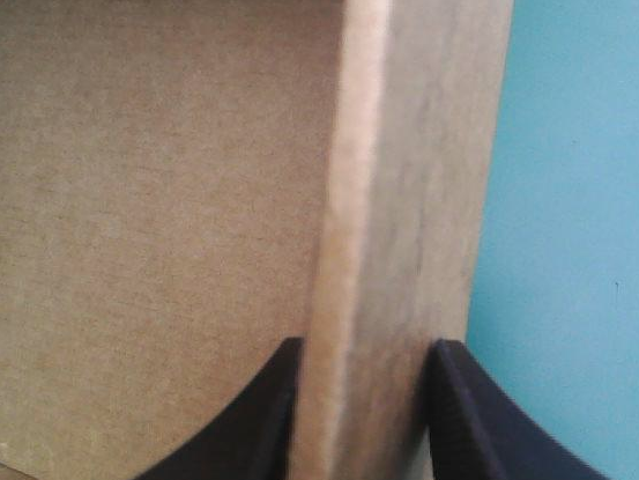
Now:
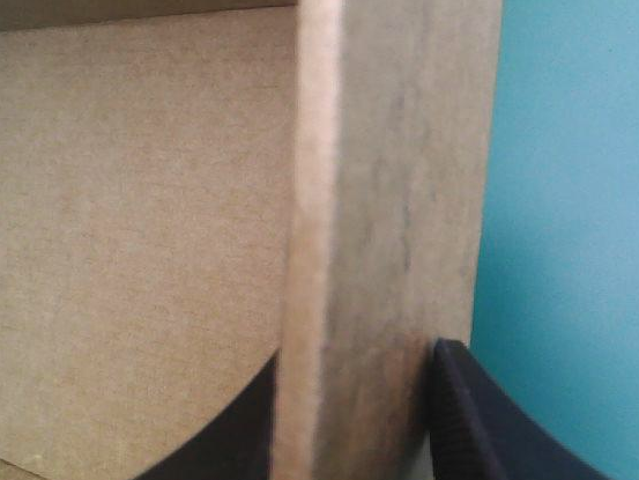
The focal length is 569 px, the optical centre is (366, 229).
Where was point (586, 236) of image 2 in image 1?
[534, 300]
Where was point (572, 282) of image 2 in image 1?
[516, 340]
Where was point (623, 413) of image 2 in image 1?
hidden
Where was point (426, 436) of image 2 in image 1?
moved
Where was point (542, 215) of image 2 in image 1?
[498, 276]
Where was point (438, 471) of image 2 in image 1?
on the gripper
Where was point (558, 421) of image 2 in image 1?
hidden
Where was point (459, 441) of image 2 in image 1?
on the gripper
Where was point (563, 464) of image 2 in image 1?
on the gripper
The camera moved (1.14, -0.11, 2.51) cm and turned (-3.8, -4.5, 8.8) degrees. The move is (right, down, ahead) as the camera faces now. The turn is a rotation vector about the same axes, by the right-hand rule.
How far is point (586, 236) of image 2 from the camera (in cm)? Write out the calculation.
In image 1: (534, 300)
Lens distortion: small
Corrected for the turn = (534, 300) rotated by (3.8, 4.5, -8.8) degrees = (589, 233)
Shift in x = 589 − 586 = 3 px, too small to triangulate
Depth by eye ≈ 30.7 cm
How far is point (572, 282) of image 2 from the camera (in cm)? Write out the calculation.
In image 1: (516, 340)
Lens distortion: small
Corrected for the turn = (516, 340) rotated by (3.8, 4.5, -8.8) degrees = (576, 276)
Shift in y = 276 − 282 = -6 px, too small to triangulate
Depth by eye ≈ 30.6 cm
